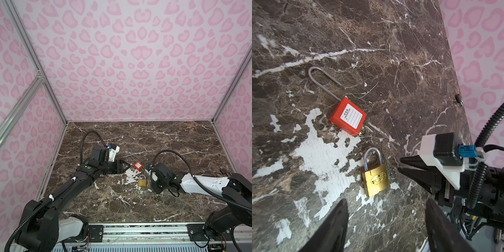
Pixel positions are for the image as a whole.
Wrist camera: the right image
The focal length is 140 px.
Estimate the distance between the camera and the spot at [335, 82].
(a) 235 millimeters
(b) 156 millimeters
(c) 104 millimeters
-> a
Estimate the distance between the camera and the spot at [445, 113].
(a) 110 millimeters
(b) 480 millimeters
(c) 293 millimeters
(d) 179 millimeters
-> b
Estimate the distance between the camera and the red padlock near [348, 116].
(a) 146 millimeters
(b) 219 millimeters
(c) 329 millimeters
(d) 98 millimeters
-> b
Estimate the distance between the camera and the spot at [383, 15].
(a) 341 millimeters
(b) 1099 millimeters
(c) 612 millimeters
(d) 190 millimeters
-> a
